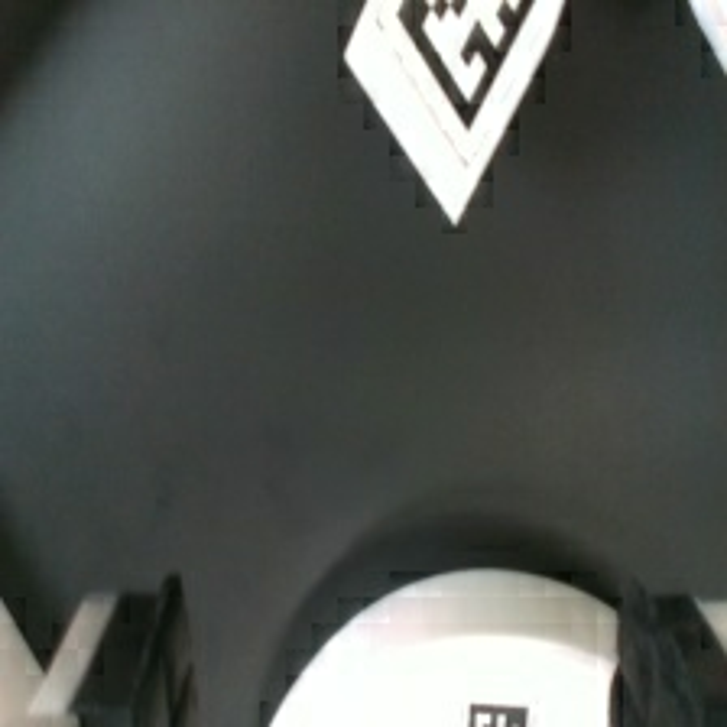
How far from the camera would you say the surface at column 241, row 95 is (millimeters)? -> Approximately 143mm.
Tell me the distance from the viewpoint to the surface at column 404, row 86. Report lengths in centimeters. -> Approximately 10.3cm.
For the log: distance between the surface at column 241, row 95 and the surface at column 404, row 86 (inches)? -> Approximately 2.3in.
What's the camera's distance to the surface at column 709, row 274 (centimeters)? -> Approximately 14.8cm.
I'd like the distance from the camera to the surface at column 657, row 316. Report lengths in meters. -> Approximately 0.151m.
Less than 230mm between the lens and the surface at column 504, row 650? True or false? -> True.
